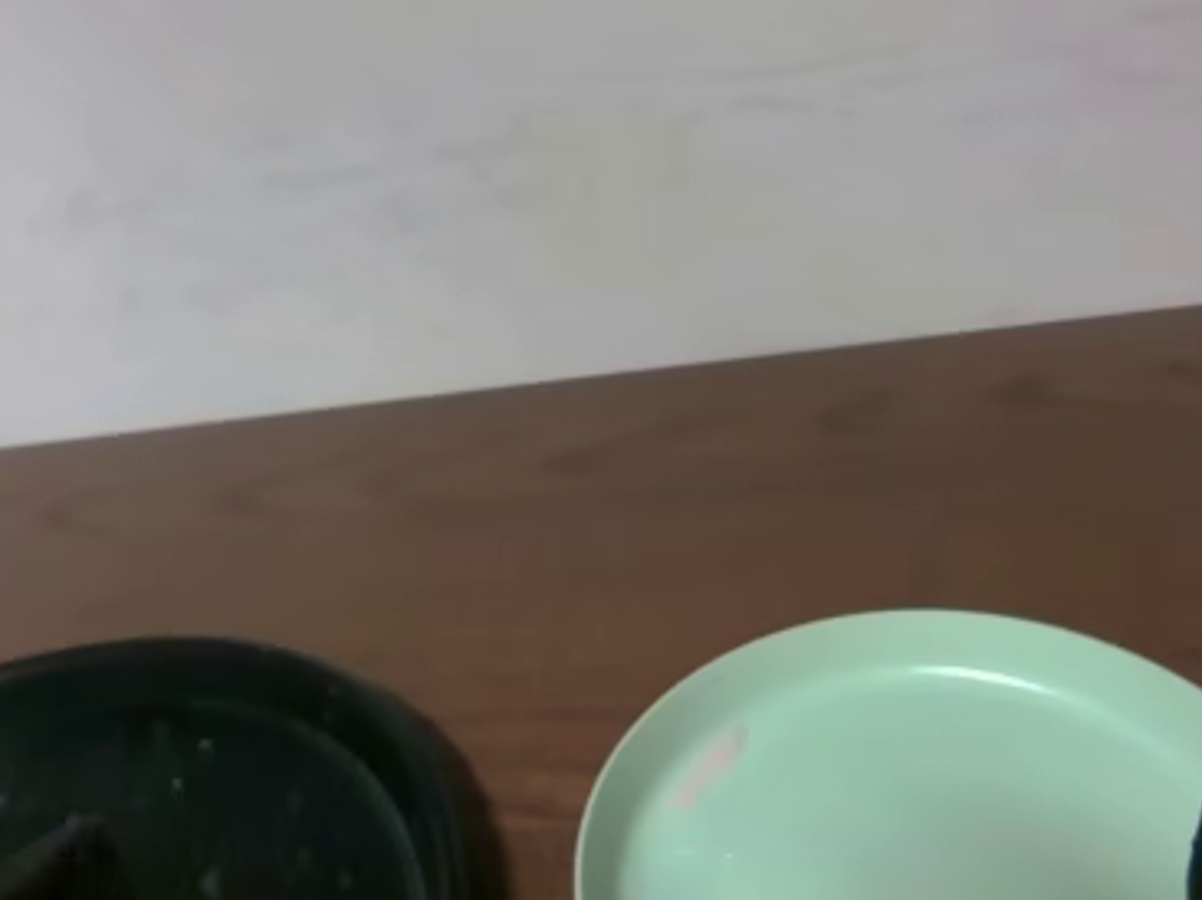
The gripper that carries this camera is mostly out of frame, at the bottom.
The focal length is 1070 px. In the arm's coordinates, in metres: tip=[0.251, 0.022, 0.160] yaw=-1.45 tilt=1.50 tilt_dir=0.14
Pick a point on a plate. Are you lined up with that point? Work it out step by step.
Plate: pixel (894, 803)
Spot straight below the gripper: below the image
Offset right in the image ~ 0.045 m
Offset up in the image ~ 0.160 m
Image right, in the arm's axes = (cos(yaw), sin(yaw)) = (cos(-1.45), sin(-1.45)) = (0.121, -0.993)
Image up, in the arm's axes = (-sin(yaw), cos(yaw)) = (0.993, 0.121)
Move = offset right * image right + offset up * image up = 0.045 * (0.121, -0.993) + 0.160 * (0.993, 0.121) = (0.164, -0.025) m
New position = tip + move = (0.251, 0.022) + (0.164, -0.025) = (0.415, -0.003) m
Length of the move = sqrt(0.164**2 + (-0.025)**2) = 0.166 m
Lined up (within 0.02 m)? 0.166 >= 0.02, so no
